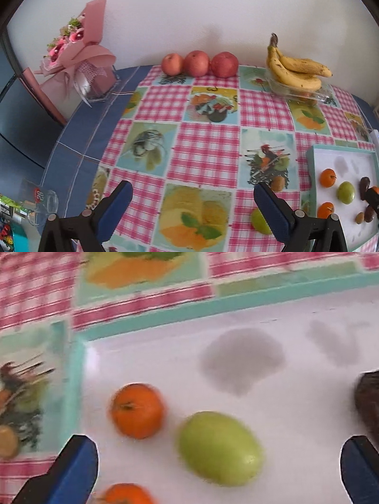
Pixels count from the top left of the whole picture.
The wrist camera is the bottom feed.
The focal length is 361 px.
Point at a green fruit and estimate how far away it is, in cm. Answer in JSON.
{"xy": [220, 449], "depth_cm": 18.8}
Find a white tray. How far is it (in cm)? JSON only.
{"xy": [336, 317], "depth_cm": 25.4}
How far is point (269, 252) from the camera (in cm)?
29.2
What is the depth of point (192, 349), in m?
0.260
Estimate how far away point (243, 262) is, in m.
0.291
